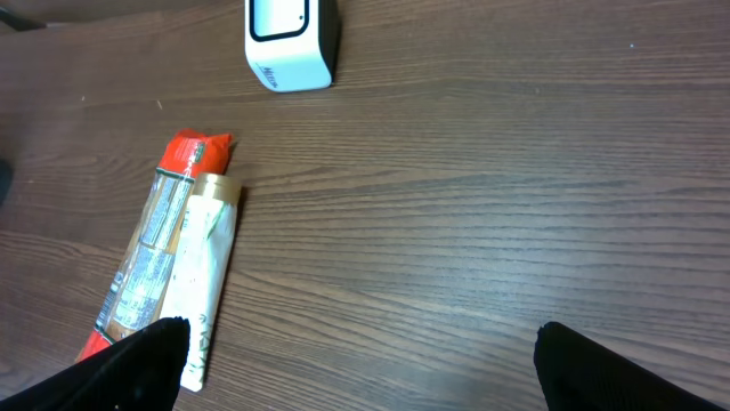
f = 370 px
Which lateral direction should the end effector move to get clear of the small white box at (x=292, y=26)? Right
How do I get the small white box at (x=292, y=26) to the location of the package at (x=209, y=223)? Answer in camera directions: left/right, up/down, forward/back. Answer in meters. Left by 0.083 m, then down by 0.202 m, then back by 0.006 m
